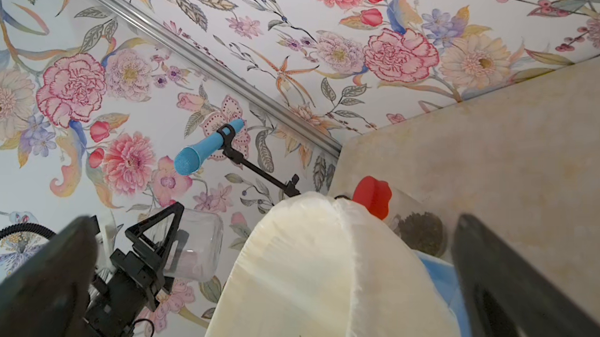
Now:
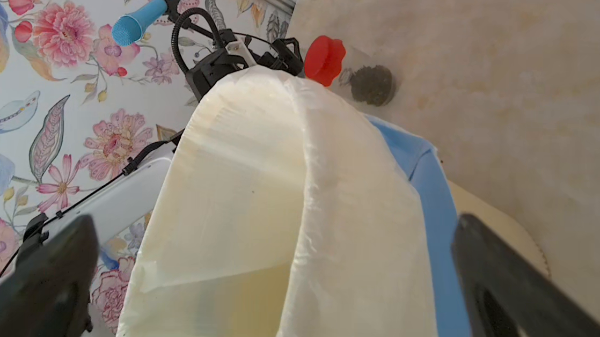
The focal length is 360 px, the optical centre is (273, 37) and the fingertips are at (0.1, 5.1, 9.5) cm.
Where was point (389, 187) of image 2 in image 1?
[429, 304]
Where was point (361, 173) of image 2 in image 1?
[402, 286]
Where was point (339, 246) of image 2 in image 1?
out of view
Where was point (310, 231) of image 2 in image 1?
[356, 328]
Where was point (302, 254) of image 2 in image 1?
out of view
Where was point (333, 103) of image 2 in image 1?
[376, 224]
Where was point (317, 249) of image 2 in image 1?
out of view
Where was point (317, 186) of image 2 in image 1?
[362, 289]
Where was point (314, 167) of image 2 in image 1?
[358, 272]
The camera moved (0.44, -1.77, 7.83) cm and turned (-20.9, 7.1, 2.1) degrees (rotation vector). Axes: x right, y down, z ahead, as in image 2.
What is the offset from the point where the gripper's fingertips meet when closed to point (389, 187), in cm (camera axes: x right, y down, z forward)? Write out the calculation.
Same point in image 1: (429, 304)
Lens distortion: small, but non-square pixels can throw off triangulation
Depth by eye ≈ 20.2 cm
Right of the camera ≈ 6.5 cm
Down from the camera ≈ 7.9 cm
Offset = (right, down, depth) − fingertips = (6.5, 7.9, 20.2) − (0.1, 5.1, 9.5) = (6.4, 2.8, 10.7) cm
Would closing now pinch that exact spot? no
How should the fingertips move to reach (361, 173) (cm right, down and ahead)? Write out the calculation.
Same point in image 1: (402, 286)
Lens distortion: small, but non-square pixels can throw off triangulation
Depth by eye ≈ 19.7 cm
Right of the camera ≈ 4.8 cm
Down from the camera ≈ 6.9 cm
Offset = (right, down, depth) − fingertips = (4.8, 6.9, 19.7) − (0.1, 5.1, 9.5) = (4.7, 1.8, 10.2) cm
Would closing now pinch that exact spot? no
